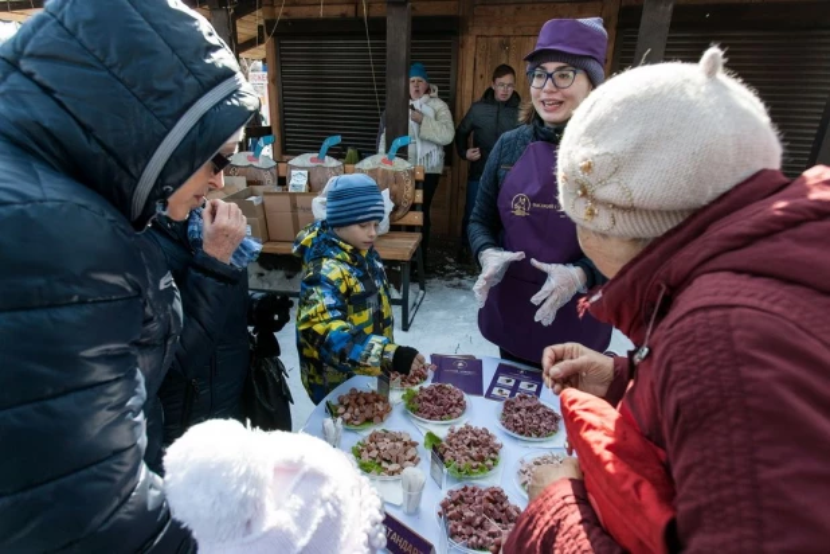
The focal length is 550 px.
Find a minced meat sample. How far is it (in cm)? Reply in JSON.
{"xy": [386, 452], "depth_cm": 117.2}
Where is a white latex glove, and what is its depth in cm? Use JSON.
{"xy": [556, 289], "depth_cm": 142.8}
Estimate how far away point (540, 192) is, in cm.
149.5
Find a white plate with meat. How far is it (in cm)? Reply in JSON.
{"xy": [529, 418], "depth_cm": 130.7}
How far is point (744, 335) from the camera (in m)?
0.53
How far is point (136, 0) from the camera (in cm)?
73.4
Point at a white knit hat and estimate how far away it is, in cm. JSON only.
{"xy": [662, 147], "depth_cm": 62.1}
